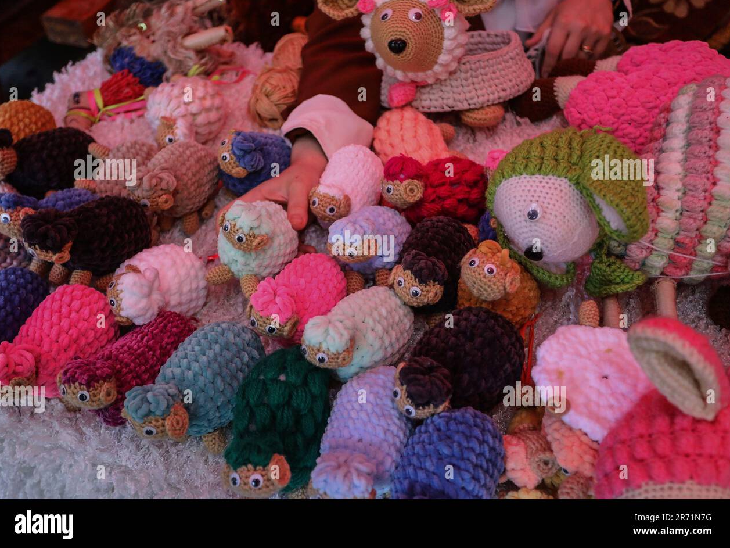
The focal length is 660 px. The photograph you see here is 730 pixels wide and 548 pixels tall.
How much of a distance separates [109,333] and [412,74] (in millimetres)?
570

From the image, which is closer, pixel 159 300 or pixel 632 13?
pixel 159 300

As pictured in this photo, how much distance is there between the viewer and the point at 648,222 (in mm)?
720

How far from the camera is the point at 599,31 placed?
113 cm

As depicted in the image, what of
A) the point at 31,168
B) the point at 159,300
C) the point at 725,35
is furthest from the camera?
the point at 725,35

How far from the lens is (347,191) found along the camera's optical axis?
0.91 meters

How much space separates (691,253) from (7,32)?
61.3 inches

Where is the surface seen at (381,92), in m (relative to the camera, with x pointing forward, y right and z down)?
(1.11, 0.03, -0.30)

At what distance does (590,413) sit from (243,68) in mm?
1005

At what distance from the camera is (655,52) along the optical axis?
975 millimetres

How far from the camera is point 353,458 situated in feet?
2.11

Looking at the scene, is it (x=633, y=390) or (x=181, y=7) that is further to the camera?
(x=181, y=7)

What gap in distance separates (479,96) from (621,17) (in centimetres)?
40

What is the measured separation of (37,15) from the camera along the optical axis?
5.27 ft

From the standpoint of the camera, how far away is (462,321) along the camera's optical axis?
29.1 inches

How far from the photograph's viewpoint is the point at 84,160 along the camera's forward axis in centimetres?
102

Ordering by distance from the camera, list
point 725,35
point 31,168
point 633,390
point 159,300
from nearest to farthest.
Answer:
point 633,390
point 159,300
point 31,168
point 725,35

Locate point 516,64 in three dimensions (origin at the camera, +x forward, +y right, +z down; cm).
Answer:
(106, 24, -34)

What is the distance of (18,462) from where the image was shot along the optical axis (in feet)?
2.53

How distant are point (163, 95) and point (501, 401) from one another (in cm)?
78

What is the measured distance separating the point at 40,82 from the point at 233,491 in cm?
126

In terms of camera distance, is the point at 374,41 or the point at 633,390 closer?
the point at 633,390

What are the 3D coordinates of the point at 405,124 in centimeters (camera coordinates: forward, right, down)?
(103, 6, -23)
